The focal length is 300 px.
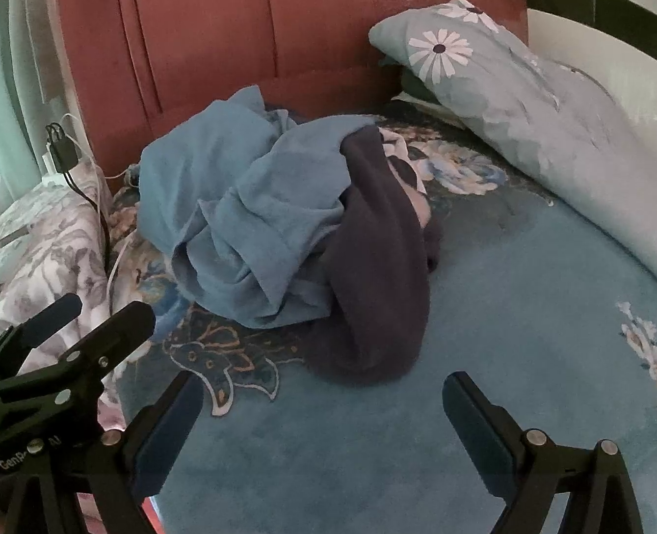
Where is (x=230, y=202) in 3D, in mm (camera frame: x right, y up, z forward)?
(-70, 48, 207)

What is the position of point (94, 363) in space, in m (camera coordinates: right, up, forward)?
(-0.087, -0.034, 0.083)

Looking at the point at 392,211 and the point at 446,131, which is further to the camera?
the point at 446,131

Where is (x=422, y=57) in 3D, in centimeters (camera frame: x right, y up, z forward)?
(19.2, 43.2, 48.5)

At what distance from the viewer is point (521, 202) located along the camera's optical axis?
1.318ft

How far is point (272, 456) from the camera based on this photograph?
177mm

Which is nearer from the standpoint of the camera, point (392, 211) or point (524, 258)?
point (392, 211)

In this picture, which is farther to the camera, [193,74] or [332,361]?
[193,74]

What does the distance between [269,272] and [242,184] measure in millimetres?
68

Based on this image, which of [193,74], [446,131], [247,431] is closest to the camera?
[247,431]

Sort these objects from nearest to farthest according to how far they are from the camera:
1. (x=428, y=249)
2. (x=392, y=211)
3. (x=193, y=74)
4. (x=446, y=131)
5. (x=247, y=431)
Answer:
(x=247, y=431) < (x=392, y=211) < (x=428, y=249) < (x=193, y=74) < (x=446, y=131)

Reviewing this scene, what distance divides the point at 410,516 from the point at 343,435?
78 mm

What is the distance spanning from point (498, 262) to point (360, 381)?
0.217 m

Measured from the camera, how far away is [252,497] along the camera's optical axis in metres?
0.155

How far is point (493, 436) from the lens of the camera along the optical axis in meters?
0.066

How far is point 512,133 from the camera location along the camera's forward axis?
1.440ft

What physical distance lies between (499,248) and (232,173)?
12.42 inches

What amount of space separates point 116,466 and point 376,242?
201mm

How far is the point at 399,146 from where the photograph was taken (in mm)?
440

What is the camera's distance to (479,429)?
75mm

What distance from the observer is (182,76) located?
0.453 m

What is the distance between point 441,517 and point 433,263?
235 mm

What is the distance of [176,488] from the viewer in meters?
0.154
